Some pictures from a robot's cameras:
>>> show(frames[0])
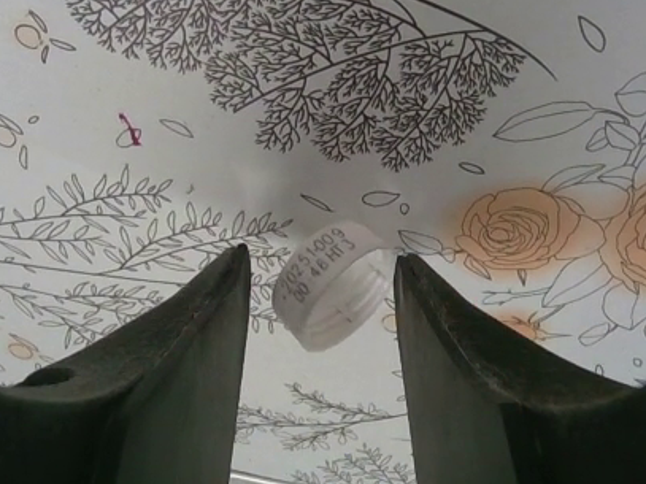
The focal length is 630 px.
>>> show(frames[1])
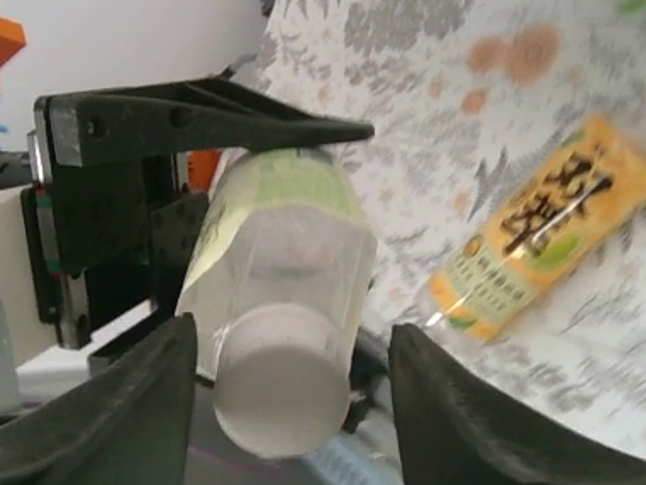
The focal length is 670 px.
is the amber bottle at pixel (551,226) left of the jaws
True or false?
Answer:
false
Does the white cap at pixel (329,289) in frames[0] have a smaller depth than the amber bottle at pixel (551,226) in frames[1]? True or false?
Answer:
true
